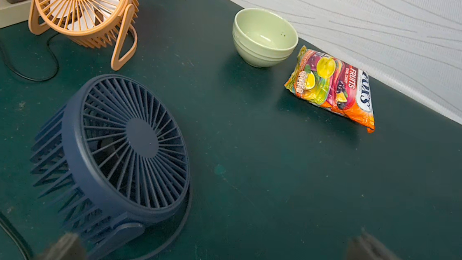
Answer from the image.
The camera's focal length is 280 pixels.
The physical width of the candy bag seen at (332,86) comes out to 13.4 cm.
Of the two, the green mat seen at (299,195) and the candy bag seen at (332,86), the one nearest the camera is the green mat.
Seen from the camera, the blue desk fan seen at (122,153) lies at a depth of 22.3 cm.
